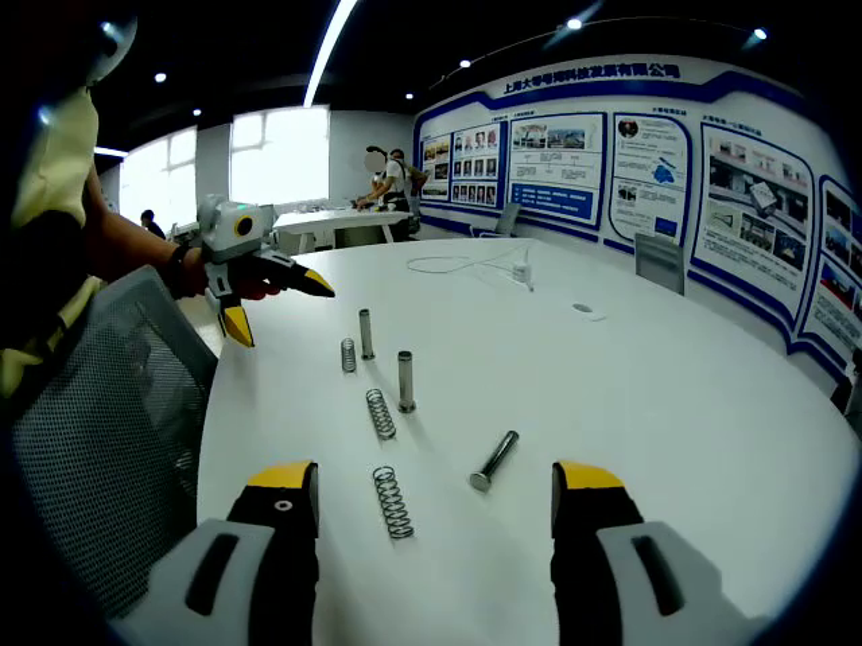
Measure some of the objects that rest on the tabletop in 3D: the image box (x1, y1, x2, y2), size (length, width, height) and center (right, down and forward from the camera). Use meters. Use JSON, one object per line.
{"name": "metal pin", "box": [469, 431, 519, 493], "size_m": [0.059, 0.013, 0.016], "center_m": [0.050, 0.101, 0.189]}

